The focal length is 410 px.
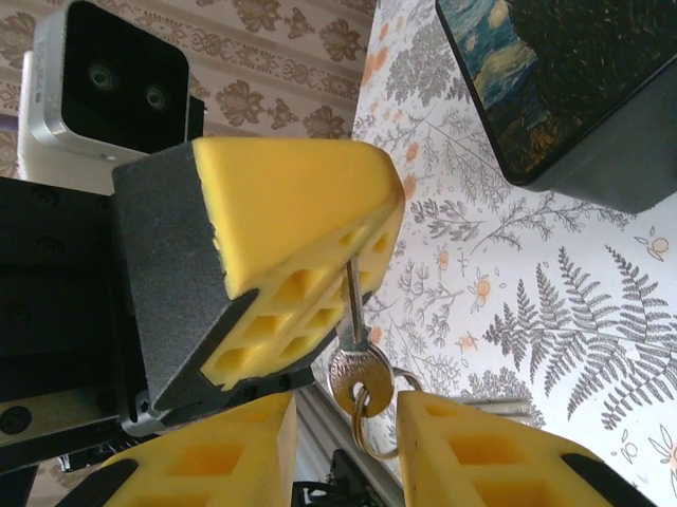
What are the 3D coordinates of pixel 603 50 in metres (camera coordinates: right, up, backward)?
(0.102, 0.079, -0.158)

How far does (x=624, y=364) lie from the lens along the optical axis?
0.707 ft

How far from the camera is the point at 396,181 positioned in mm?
87

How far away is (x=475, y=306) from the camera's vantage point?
1.063ft

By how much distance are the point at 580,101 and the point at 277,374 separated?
156 millimetres

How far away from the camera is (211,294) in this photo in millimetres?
78

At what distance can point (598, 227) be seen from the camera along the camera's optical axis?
9.46 inches

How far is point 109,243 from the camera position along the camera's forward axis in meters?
0.11

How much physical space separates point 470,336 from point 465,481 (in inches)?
11.09

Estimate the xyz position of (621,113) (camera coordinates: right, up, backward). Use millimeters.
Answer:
(105, 52, -152)

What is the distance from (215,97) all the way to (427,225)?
0.39 metres

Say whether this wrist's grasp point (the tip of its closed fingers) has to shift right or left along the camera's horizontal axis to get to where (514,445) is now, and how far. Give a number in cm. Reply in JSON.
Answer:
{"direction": "right", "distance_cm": 2.7}

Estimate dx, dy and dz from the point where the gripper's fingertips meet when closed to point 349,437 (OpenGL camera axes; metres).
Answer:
(0.008, -0.181, -0.389)

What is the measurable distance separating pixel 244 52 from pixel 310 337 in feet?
2.01

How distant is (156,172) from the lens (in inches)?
3.57

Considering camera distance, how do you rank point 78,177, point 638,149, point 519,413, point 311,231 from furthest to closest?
1. point 519,413
2. point 638,149
3. point 78,177
4. point 311,231

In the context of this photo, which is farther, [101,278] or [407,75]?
[407,75]

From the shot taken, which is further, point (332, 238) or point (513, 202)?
point (513, 202)

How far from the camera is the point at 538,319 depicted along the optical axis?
0.882 ft

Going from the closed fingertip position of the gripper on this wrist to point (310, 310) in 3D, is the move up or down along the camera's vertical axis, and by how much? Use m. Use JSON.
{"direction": "up", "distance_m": 0.022}

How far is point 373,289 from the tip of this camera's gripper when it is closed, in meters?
0.03

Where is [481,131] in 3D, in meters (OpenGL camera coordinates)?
(0.118, 0.102, -0.345)

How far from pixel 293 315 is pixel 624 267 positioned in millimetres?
210

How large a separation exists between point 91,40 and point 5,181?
0.05m

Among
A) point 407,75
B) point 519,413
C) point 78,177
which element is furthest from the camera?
point 407,75

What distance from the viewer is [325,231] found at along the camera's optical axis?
79mm

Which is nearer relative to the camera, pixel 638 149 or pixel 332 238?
pixel 332 238
